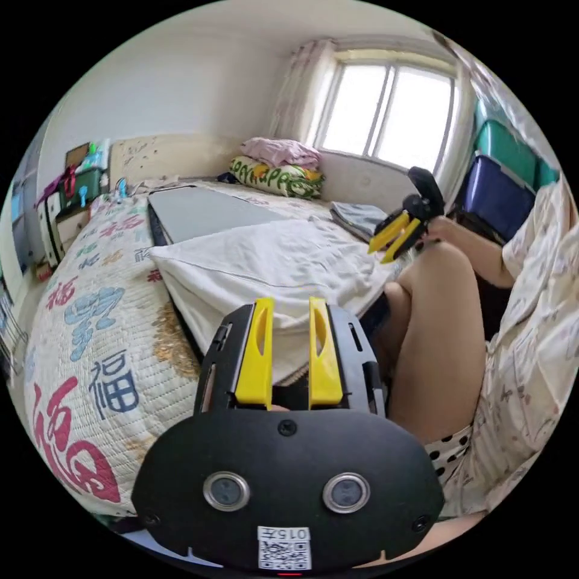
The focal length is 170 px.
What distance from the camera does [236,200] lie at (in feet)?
3.11

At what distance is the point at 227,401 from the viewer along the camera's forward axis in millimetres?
58

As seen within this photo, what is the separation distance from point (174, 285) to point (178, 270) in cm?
3.3

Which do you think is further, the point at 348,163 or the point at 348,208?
the point at 348,163

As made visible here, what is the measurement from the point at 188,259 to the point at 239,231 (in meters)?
0.19

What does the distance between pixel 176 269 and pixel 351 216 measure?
100.7 centimetres

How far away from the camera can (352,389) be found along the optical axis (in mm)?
64

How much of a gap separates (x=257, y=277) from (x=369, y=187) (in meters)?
1.92

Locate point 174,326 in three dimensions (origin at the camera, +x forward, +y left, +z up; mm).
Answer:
(259, 213, -55)

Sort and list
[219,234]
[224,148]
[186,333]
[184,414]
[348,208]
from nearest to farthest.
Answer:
[184,414] < [186,333] < [219,234] < [348,208] < [224,148]

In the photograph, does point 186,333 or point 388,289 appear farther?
point 388,289

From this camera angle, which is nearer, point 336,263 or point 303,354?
point 303,354

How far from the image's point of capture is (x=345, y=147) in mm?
1738

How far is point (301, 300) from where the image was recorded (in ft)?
1.11

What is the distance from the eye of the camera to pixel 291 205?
121.4 centimetres

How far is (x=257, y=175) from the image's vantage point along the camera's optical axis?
163.4cm

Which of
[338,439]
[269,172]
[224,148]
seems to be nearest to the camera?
[338,439]

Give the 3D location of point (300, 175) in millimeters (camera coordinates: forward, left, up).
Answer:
(1588, -85, 1309)

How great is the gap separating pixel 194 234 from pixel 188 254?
0.552 feet

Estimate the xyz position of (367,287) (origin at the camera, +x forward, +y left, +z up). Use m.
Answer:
(0.443, -0.206, 0.021)

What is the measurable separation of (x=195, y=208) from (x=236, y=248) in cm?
56.9

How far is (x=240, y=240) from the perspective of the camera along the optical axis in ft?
1.49

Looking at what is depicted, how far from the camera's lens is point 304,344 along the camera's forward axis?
28.5 cm
